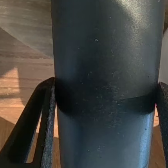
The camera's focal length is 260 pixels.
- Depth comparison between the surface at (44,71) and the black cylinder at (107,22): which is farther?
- the surface at (44,71)
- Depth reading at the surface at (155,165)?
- 30.8 centimetres
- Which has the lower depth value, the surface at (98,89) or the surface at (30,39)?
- the surface at (98,89)
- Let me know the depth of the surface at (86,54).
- 10.9 centimetres
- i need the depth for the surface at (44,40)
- 15.6 centimetres
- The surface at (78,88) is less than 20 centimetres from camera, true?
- yes
